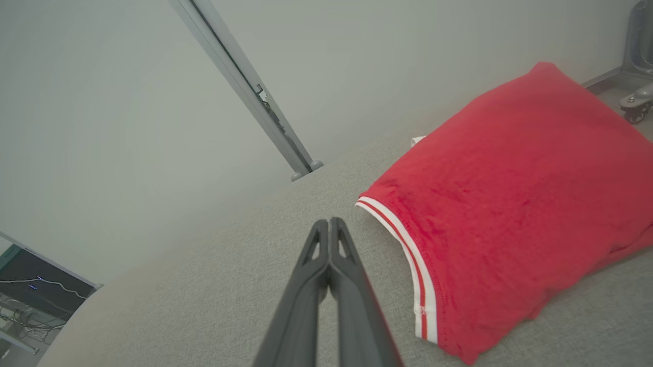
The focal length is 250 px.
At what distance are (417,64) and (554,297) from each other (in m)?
0.630

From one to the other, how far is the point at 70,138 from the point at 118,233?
0.343 meters

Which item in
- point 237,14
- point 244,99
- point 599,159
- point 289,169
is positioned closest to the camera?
point 599,159

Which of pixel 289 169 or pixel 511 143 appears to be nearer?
pixel 511 143

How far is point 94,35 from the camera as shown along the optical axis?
0.547 metres

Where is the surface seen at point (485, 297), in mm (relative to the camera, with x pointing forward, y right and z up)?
(159, 102, -62)

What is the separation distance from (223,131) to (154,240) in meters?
0.507

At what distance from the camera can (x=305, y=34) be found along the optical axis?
1.916ft

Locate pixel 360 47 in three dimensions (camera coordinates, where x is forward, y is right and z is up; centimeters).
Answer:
(60.4, 8.3, 37.1)

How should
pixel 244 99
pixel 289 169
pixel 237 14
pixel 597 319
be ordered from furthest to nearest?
pixel 289 169
pixel 244 99
pixel 237 14
pixel 597 319

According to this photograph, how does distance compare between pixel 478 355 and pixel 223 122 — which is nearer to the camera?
pixel 478 355

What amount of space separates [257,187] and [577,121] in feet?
2.419

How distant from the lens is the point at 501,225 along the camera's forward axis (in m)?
0.172

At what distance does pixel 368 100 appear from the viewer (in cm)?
67.9

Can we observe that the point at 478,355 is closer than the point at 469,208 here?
Yes

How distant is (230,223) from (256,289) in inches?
8.01

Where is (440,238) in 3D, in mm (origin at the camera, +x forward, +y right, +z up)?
(191, 87, -29)

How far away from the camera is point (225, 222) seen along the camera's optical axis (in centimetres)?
48.5

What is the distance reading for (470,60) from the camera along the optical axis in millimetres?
634

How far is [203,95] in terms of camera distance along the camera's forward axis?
639 millimetres

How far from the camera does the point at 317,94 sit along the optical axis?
663 mm

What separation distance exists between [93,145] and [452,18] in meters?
0.991

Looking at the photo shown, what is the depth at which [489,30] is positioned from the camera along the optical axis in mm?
597
